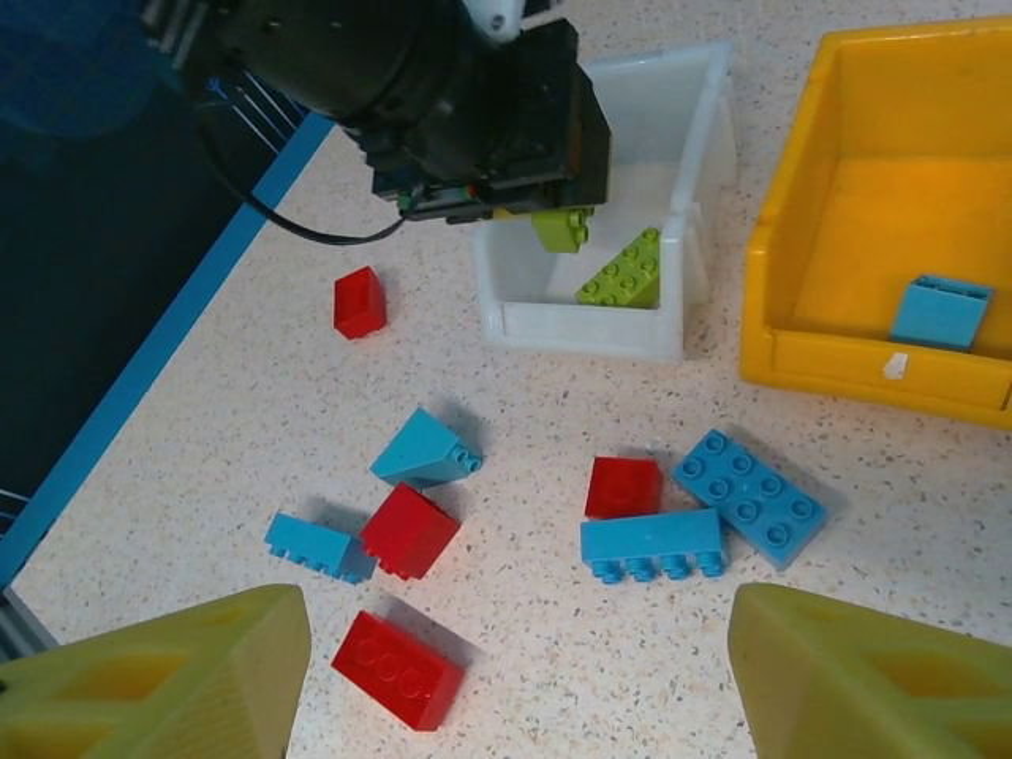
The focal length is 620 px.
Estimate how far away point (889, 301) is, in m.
0.314
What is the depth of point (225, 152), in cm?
64.1
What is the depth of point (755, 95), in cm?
42.2
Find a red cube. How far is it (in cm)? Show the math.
Pixel: (626, 486)
Opposite edges: (589, 487), (661, 487)
Span in the image = 661 - 589 = 72 px
Actual span ≈ 3.6 cm
Depth = focal length × actual span / span in the image = 620 × 3.6 / 72 = 31.0 cm
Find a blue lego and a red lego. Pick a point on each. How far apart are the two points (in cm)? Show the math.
Blue lego: at (756, 502), depth ≈ 27.9 cm
Red lego: at (396, 668), depth ≈ 30.8 cm
Offset in the image plane ≈ 19.0 cm
Depth offset = 30.8 - 27.9 = 2.9 cm
Total distance = √(offset in the image plane² + depth offset²) = √(19.0² + 2.9²) = 19.2 cm
